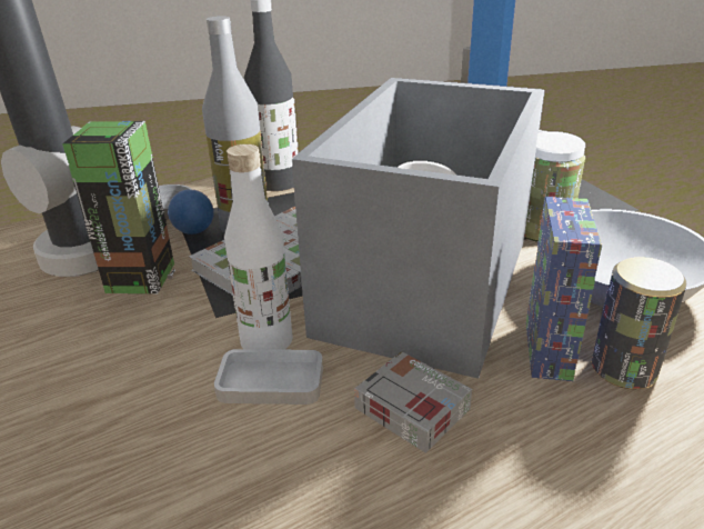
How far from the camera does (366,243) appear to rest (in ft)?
2.028

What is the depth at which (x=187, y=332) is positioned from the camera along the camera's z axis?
2.400 feet

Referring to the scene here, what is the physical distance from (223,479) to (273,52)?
66.0 cm

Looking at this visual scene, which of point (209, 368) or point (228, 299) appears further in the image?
point (228, 299)

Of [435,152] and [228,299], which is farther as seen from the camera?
[435,152]

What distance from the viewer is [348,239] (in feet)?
2.048

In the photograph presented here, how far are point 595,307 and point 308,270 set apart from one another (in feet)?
1.170

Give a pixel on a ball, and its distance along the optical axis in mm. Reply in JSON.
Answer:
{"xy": [190, 211], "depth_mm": 894}

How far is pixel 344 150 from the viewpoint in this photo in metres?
0.694

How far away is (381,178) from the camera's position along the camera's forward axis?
575 millimetres

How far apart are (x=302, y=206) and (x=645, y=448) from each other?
39.5 cm

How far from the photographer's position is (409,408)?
22.81 inches

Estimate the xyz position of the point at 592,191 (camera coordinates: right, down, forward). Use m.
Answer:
(0.397, -0.120, 1.024)

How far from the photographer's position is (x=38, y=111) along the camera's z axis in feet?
2.460

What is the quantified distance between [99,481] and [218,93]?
0.503 meters

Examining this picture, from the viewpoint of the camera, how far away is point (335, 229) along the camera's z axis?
2.046 ft

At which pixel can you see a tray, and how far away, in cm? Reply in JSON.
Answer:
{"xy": [269, 377], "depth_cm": 65.8}

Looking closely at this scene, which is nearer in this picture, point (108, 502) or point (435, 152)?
point (108, 502)

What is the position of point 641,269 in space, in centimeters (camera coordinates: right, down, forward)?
(27.9, 0.5, 59.8)

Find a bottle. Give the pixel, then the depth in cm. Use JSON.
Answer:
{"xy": [272, 99], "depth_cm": 97.6}
